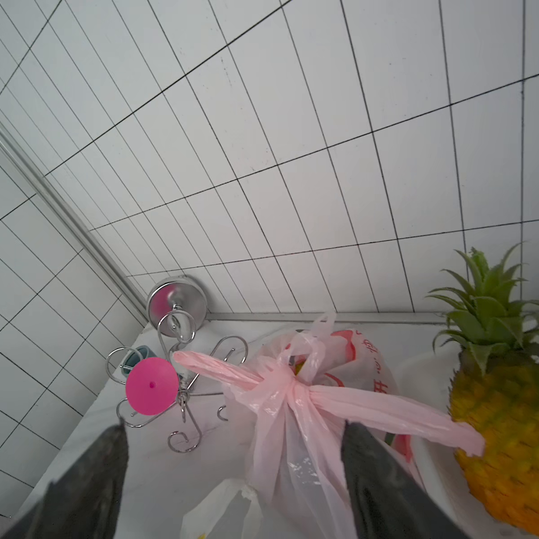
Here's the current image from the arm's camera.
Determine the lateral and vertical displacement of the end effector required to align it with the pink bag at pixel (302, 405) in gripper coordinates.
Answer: 0.062m right / 0.138m down
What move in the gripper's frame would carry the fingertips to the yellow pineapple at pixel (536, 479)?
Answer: 0.240m right / 0.159m down / 0.084m forward
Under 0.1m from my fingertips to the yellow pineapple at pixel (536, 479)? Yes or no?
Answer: No
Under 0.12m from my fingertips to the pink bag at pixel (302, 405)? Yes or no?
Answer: No
